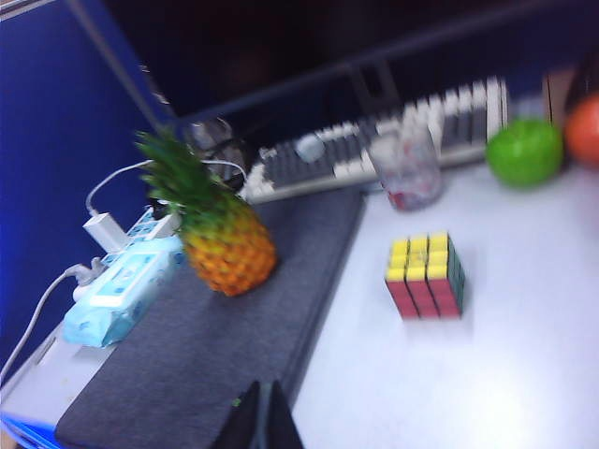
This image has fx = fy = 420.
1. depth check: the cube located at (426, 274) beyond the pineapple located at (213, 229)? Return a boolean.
False
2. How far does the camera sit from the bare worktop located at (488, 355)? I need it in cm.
Roughly 35.6 centimeters
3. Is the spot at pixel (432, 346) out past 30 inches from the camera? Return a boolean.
False
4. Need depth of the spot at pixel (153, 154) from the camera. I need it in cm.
Roughly 46.3 centimeters
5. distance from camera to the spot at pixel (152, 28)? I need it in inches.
Roughly 24.9 inches
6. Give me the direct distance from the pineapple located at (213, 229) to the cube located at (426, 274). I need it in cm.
Roughly 24.1 centimeters
